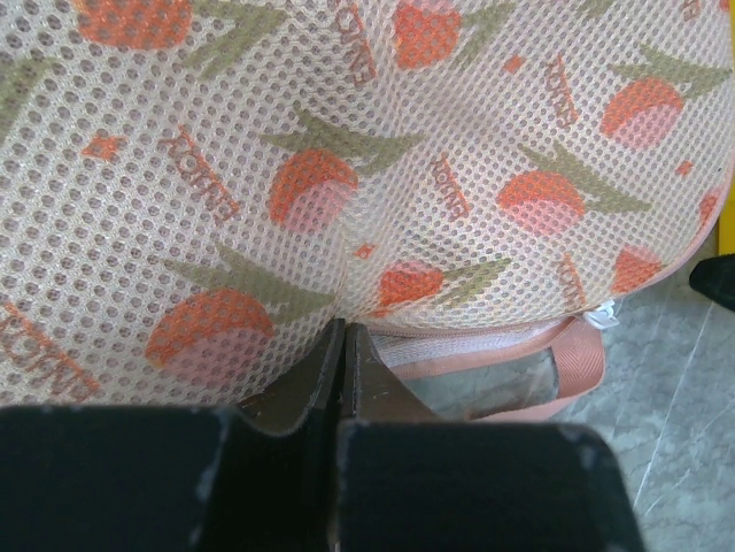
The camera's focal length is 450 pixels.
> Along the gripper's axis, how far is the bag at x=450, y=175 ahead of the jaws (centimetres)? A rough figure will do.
Something like 3 centimetres.
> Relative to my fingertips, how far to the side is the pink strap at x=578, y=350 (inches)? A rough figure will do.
Roughly 4 inches to the right.
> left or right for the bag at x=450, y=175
Right, I think.
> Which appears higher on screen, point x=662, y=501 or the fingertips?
The fingertips are higher in the camera image.
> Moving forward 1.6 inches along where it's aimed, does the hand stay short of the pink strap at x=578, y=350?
no
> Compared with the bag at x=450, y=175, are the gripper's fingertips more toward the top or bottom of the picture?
The gripper's fingertips are nearer the bottom of the picture than the bag at x=450, y=175.
